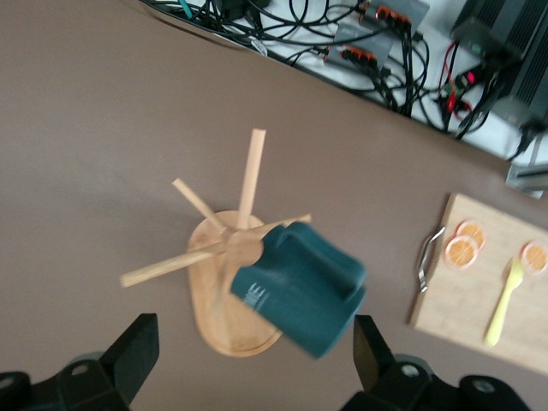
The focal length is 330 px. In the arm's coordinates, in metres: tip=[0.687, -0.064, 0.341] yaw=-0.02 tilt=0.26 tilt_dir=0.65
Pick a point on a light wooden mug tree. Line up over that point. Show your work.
Light wooden mug tree: at (225, 243)
Where the gripper would land: (237, 295)
Error right in the image ≈ -0.010 m
Error up in the image ≈ 0.043 m
Image right, in the arm's axes = (cos(yaw), sin(yaw)) = (cos(-0.02), sin(-0.02)) = (1.000, -0.020)
Image up, in the arm's axes = (-sin(yaw), cos(yaw)) = (0.020, 1.000)
Move = error right × image right + error up × image up = -0.010 × (1.000, -0.020) + 0.043 × (0.020, 1.000) = (-0.009, 0.043) m
New position = tip + move = (0.687, -0.064) + (-0.009, 0.043) = (0.678, -0.021) m
Length of the move = √((-0.009)² + 0.043²) = 0.044 m
Already lined up (within 0.02 m)? 0.044 ≥ 0.02, so no
